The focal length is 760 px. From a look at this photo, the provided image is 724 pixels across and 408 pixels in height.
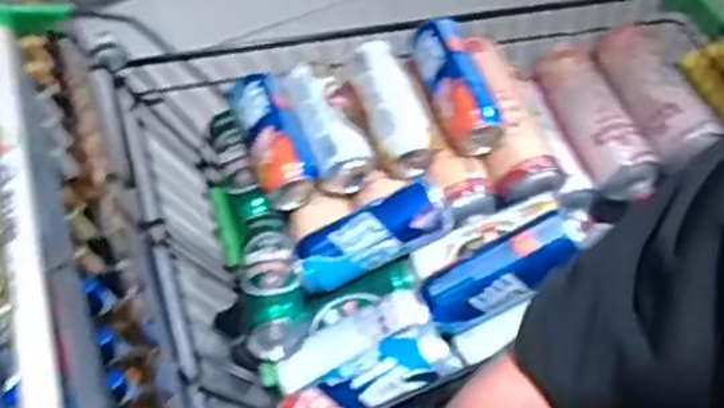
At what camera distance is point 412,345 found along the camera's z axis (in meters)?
0.69

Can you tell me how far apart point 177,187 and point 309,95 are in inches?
7.51

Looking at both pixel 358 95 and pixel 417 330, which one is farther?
pixel 358 95

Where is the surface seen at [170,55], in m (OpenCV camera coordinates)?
(-0.226, -0.176, 0.896)

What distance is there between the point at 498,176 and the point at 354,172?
16.8cm

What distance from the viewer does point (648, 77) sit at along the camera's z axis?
952 millimetres

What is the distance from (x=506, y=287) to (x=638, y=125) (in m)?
0.34

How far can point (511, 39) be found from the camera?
1004mm

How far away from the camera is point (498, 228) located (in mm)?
795

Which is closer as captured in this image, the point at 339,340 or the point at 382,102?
the point at 339,340

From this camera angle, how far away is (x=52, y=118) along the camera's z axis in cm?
144.1

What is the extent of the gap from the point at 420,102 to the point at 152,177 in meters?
0.32

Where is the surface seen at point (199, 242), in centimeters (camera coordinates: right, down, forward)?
(-17.2, 4.0, 80.1)

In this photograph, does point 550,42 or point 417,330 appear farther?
point 550,42

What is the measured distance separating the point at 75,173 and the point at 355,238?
0.84 metres

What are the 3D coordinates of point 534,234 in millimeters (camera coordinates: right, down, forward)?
(165, 29, 726)

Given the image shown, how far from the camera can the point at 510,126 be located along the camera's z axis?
874 millimetres

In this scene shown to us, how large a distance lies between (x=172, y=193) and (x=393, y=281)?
251 mm

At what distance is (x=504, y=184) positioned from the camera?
0.87 m

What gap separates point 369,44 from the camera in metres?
0.90

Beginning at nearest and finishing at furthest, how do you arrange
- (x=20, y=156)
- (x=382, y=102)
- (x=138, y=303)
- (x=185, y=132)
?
(x=20, y=156) → (x=382, y=102) → (x=185, y=132) → (x=138, y=303)

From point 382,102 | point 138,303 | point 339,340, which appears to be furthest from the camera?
point 138,303

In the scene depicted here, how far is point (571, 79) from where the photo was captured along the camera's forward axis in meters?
1.00
